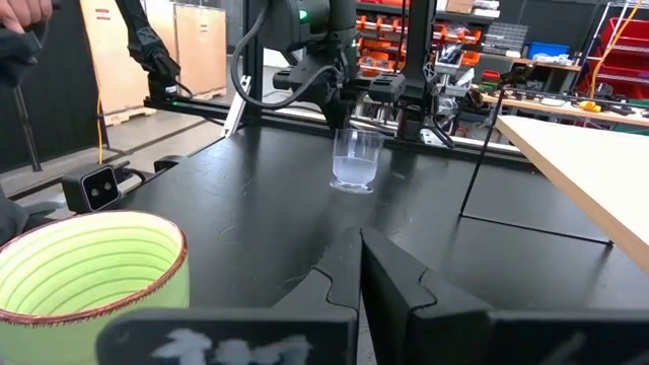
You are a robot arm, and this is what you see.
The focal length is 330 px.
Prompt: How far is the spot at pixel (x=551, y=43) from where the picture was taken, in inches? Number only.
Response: 129.2

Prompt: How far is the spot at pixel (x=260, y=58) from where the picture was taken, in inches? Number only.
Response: 28.4

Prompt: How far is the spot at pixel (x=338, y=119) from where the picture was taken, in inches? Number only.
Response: 18.9

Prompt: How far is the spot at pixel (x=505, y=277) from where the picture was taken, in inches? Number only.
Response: 13.7

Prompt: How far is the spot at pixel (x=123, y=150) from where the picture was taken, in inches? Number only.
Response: 109.5

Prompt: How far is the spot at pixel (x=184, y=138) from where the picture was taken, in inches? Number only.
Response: 125.2

